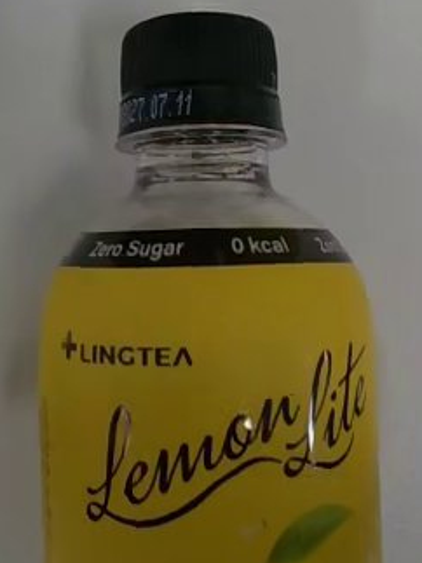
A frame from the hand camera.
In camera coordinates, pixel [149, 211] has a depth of 11.6 centimetres.
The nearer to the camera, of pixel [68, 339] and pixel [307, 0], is pixel [68, 339].
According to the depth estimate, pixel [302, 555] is 10.7 centimetres from the camera.
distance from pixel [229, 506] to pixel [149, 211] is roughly 4.8 centimetres
